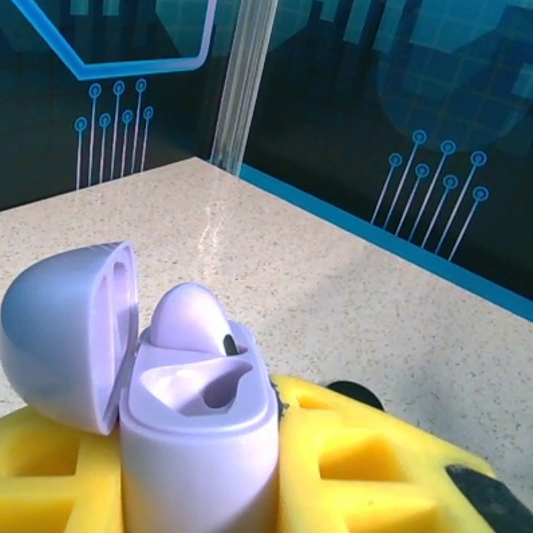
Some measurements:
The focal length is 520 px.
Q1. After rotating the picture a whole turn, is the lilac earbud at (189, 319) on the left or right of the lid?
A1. right

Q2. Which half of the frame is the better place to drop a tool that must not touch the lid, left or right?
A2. right

